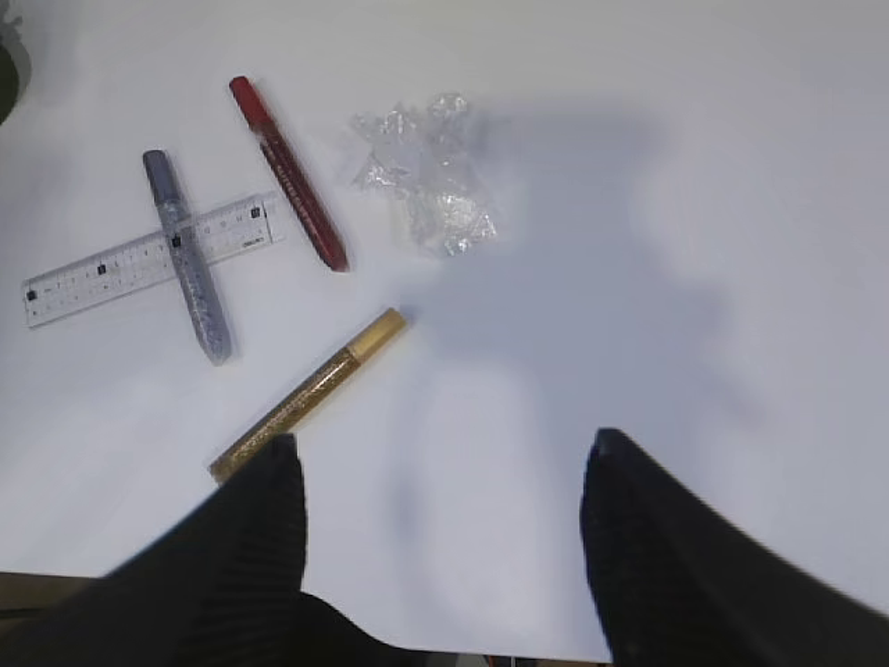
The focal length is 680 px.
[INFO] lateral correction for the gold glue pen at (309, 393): left
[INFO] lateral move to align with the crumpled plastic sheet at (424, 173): left 0.4 cm
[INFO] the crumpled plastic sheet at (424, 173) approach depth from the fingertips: 27.7 cm
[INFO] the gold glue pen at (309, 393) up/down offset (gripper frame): down 11.7 cm
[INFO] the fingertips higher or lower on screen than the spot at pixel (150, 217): lower
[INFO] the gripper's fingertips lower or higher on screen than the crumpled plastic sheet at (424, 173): lower
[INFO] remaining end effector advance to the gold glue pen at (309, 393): 21.0 cm
